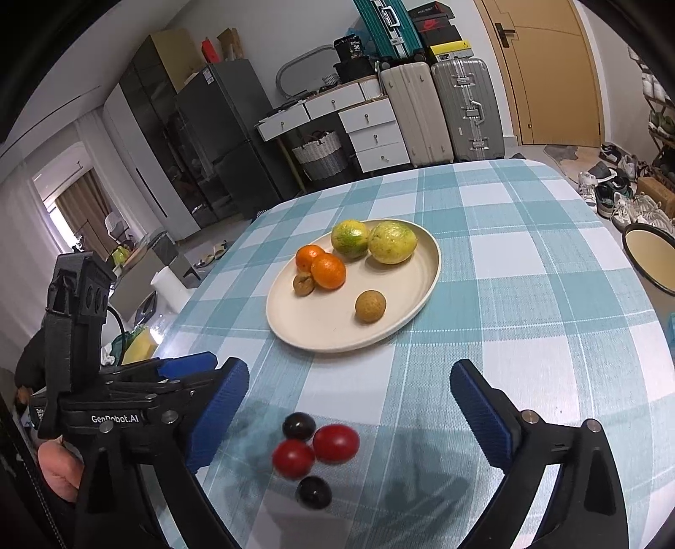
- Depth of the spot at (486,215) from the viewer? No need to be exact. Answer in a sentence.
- In this image, the depth of the spot at (486,215) is roughly 31 centimetres.
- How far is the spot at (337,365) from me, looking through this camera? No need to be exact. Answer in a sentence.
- The photo places the spot at (337,365) at a depth of 23 centimetres.
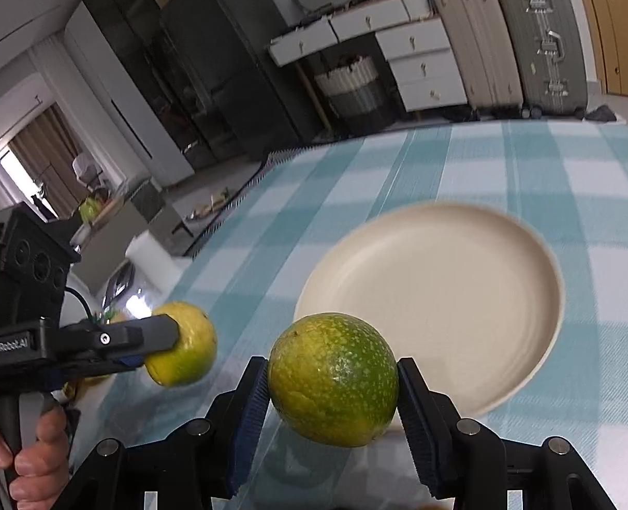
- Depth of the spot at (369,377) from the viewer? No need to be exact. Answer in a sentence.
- In this image, the depth of the spot at (369,377) is roughly 9 centimetres.
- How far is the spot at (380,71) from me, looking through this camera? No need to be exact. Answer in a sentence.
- The photo places the spot at (380,71) at a depth of 155 centimetres.
